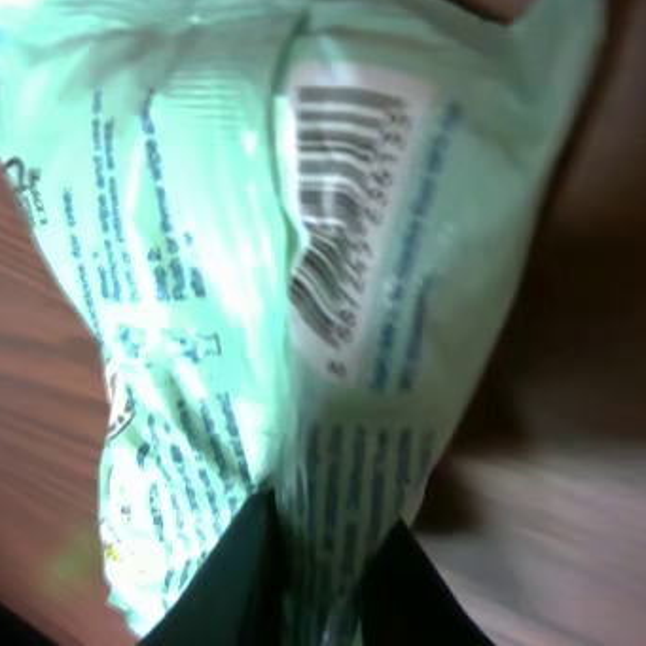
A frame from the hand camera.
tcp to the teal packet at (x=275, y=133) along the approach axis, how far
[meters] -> That'd be 0.006 m.
